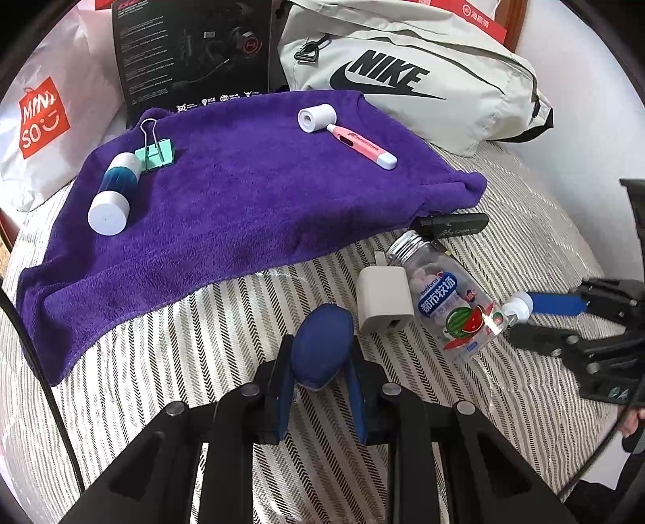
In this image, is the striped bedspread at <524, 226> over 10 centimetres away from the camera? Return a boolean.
True

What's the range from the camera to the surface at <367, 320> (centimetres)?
11.8 centimetres

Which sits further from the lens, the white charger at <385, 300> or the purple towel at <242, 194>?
The purple towel

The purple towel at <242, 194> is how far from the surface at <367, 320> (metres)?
0.132 metres

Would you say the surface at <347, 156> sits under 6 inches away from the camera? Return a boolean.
False

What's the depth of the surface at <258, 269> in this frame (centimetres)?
14.3 centimetres

